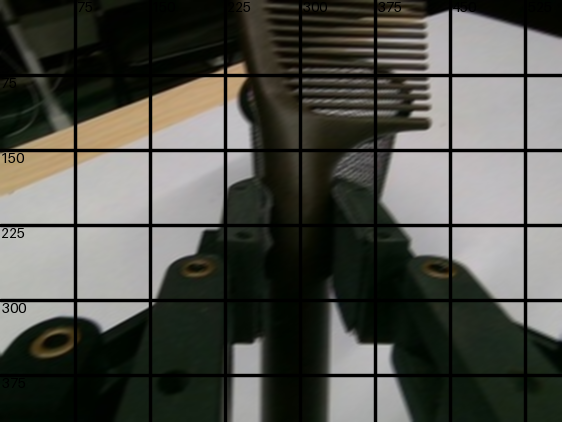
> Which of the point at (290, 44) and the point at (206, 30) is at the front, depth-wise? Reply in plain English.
Of the point at (290, 44) and the point at (206, 30), the shallower in depth is the point at (290, 44).
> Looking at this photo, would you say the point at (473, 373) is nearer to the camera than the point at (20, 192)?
Yes.
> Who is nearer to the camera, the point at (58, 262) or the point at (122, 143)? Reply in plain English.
Looking at the point at (58, 262) and the point at (122, 143), what sits nearer the lens is the point at (58, 262).
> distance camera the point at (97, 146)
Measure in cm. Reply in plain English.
In this image, the depth of the point at (97, 146) is roughly 36.8 cm.
